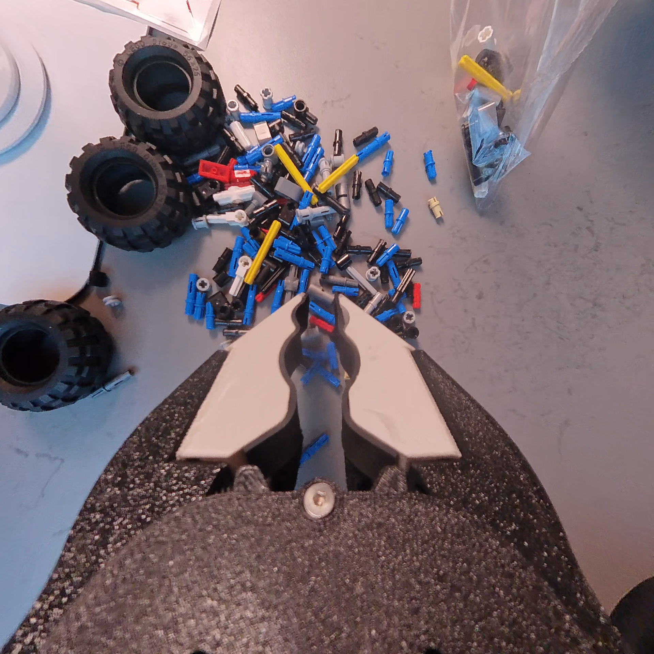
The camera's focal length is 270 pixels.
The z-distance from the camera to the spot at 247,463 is 0.064 m.
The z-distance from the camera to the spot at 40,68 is 0.152 m.
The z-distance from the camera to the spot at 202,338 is 0.162 m.
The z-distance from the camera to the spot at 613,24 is 0.183 m.
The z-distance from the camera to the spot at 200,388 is 0.081 m.
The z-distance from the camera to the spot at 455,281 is 0.172 m.
